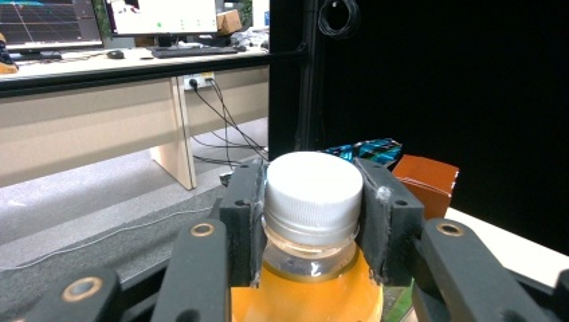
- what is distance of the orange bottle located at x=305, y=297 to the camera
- 8.6 centimetres
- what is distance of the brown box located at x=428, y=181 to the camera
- 23.3 centimetres
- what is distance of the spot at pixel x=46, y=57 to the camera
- 131.8 centimetres
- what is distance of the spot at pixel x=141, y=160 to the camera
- 197.9 centimetres
